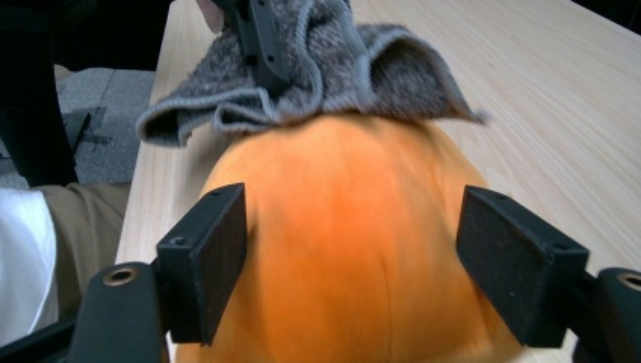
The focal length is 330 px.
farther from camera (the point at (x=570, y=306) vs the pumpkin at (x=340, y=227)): the pumpkin at (x=340, y=227)
